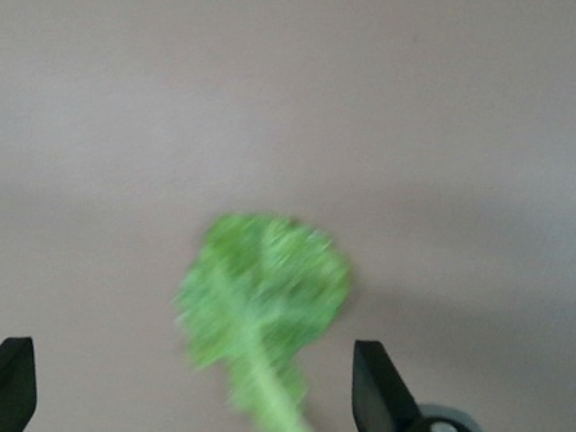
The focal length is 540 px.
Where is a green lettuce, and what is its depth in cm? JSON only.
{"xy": [265, 289], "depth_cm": 39.0}
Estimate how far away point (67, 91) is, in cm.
42.3
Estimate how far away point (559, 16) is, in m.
0.368
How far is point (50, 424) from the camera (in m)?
0.425
